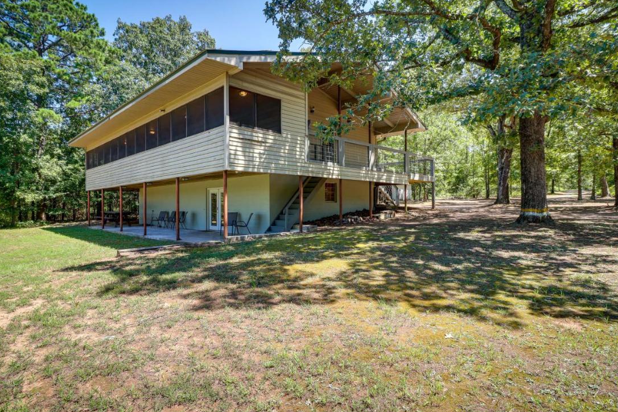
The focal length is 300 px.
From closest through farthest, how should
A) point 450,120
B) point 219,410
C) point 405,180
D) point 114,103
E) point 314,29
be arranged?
point 219,410 → point 314,29 → point 405,180 → point 114,103 → point 450,120

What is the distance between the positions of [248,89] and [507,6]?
8.20 meters

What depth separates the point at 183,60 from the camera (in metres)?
33.1

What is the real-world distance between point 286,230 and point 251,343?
8332 millimetres

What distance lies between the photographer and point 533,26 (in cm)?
915

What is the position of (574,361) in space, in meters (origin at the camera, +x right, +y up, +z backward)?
(2.13, -1.26, -2.49)

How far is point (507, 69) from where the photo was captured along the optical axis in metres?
7.12

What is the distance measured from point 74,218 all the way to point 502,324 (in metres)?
29.0

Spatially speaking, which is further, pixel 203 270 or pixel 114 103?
pixel 114 103

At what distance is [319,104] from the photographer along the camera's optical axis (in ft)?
44.6

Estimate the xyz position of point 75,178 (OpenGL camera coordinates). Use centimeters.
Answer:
(-1690, 198, -2105)

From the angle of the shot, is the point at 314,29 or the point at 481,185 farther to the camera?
the point at 481,185

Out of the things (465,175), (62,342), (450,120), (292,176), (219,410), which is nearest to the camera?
(219,410)

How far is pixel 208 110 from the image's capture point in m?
9.36

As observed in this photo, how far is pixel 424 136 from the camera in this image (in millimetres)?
32739

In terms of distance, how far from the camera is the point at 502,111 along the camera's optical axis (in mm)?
6508

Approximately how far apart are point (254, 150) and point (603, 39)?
8.31 m

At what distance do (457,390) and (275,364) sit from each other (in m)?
1.39

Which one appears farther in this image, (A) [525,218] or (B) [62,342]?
(A) [525,218]

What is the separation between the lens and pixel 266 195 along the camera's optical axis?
11397 millimetres

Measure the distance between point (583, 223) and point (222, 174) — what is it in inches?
499

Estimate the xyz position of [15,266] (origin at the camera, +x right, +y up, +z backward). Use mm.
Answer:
(-6528, -1333, -6337)

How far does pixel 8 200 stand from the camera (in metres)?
18.5
